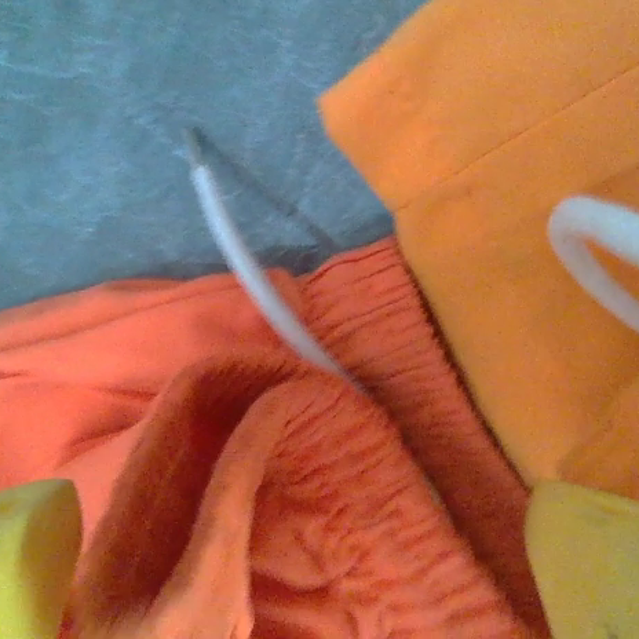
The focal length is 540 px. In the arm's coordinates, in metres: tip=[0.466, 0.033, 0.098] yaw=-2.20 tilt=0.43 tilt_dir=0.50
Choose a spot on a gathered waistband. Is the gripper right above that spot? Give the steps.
Gathered waistband: at (368, 501)
Going straight down, the gripper lands at: (379, 393)
Gap right in the picture ≈ -0.001 m
Gap up in the picture ≈ -0.028 m
Picture right, in the arm's axes = (cos(yaw), sin(yaw)) = (cos(-2.20), sin(-2.20)) = (-0.589, -0.808)
Picture up, in the arm's axes = (-sin(yaw), cos(yaw)) = (0.808, -0.589)
Move = gap right · picture right + gap up · picture up = -0.001 · (-0.589, -0.808) + (-0.028) · (0.808, -0.589) = (-0.022, 0.017) m
New position = tip + move = (0.466, 0.033) + (-0.022, 0.017) = (0.444, 0.050) m
Length of the move = √((-0.022)² + 0.017²) = 0.028 m
Lined up (within 0.02 m)? 0.028 ≥ 0.02, so no
